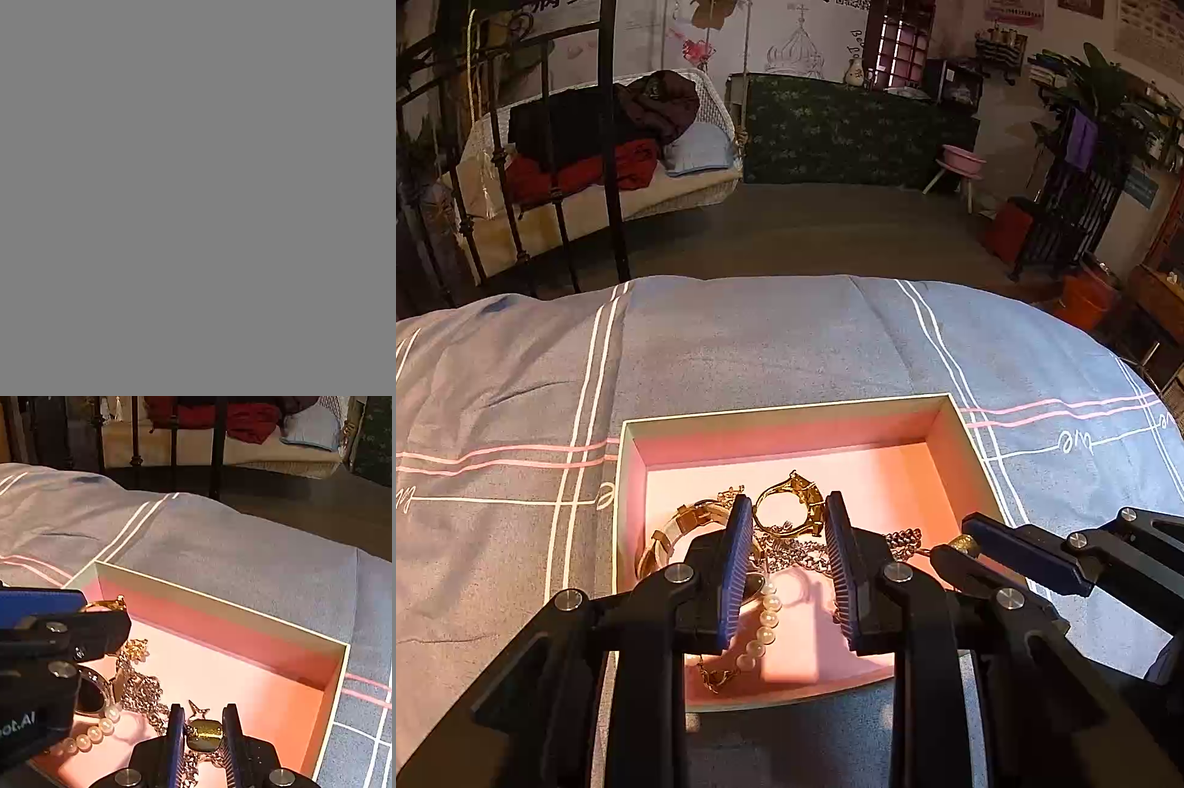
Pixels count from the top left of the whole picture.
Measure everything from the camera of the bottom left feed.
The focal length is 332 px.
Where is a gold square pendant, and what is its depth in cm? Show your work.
Location: (205, 732)
Opposite edges: (204, 718), (204, 752)
Size in pixels = 752 - 718 = 34 px
Actual size ≈ 1.3 cm
Distance from the camera = focal length · actual size / size in pixels = 332 · 1.3 / 34 = 12.7 cm
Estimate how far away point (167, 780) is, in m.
0.08
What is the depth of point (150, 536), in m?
0.36
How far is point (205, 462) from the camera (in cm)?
124.7
